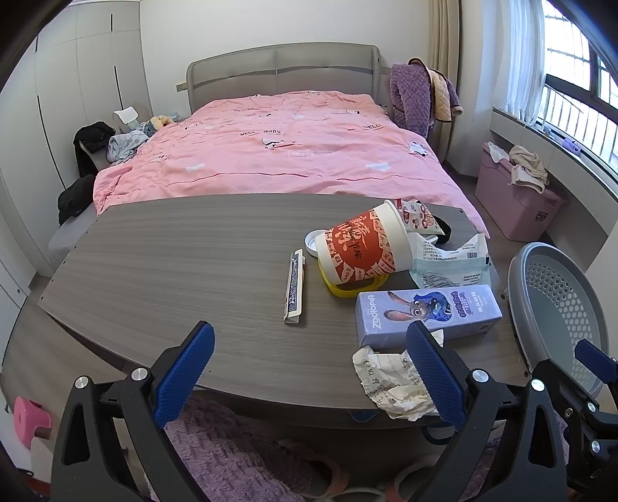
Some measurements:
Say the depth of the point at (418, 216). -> 0.245 metres
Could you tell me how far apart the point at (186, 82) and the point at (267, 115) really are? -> 1.434 metres
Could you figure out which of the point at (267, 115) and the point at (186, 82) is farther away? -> the point at (186, 82)
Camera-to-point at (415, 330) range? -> 0.099 metres
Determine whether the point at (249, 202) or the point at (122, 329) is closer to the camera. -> the point at (122, 329)
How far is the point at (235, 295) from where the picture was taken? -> 0.246 metres
